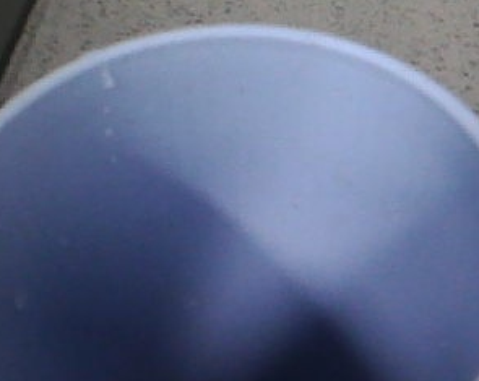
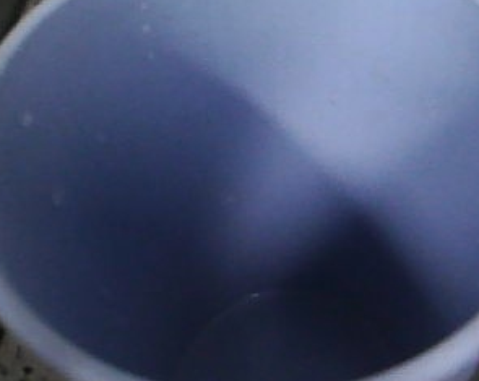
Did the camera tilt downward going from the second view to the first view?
no
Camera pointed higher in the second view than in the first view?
no
